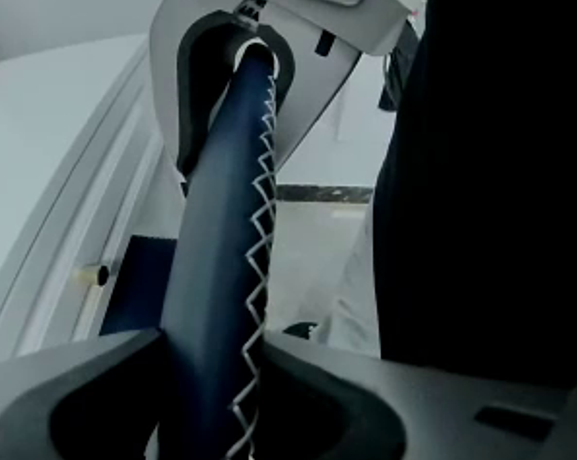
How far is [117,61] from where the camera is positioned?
0.273 meters

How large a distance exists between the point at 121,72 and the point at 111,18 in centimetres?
45.9

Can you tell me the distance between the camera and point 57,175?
0.583ft

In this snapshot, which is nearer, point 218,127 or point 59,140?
point 218,127

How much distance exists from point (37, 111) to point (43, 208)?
0.470 ft

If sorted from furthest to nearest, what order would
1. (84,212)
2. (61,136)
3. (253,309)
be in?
1. (84,212)
2. (61,136)
3. (253,309)

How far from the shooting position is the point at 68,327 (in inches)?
8.23

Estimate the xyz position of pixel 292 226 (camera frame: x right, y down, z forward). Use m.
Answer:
(0.014, -0.013, 1.050)

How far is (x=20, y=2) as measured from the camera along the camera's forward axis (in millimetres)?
389

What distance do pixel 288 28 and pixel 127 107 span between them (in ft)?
0.866

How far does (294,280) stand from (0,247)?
0.858m

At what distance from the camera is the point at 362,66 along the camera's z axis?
68.4 centimetres

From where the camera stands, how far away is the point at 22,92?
23.3cm

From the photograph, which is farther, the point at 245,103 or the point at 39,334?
the point at 39,334

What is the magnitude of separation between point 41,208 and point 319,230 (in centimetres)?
93.2

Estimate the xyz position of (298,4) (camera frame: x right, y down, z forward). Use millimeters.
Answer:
(10, -94, 106)

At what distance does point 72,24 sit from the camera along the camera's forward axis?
48.4 centimetres

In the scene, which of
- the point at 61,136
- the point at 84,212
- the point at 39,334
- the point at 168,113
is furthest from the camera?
the point at 84,212

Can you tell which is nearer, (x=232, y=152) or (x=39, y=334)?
(x=232, y=152)

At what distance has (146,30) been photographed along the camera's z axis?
54.4cm

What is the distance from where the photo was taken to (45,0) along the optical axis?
1.350 feet

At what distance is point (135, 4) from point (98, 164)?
1.753ft

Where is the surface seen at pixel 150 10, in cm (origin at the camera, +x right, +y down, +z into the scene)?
(-28.5, -51.0, 50.6)
